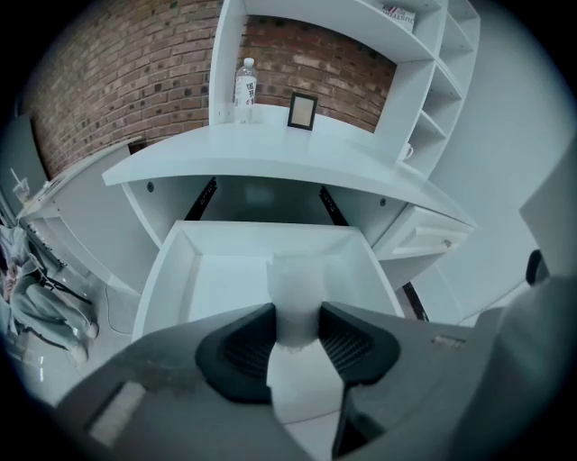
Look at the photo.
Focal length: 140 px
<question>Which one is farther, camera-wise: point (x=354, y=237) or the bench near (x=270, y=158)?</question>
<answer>point (x=354, y=237)</answer>
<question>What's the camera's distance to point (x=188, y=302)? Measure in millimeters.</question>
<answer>180</answer>
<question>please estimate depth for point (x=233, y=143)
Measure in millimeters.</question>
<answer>135</answer>
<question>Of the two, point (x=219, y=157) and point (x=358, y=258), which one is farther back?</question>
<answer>point (x=358, y=258)</answer>
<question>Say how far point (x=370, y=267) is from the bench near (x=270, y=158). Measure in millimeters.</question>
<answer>219</answer>
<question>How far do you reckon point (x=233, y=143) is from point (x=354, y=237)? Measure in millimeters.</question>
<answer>252</answer>
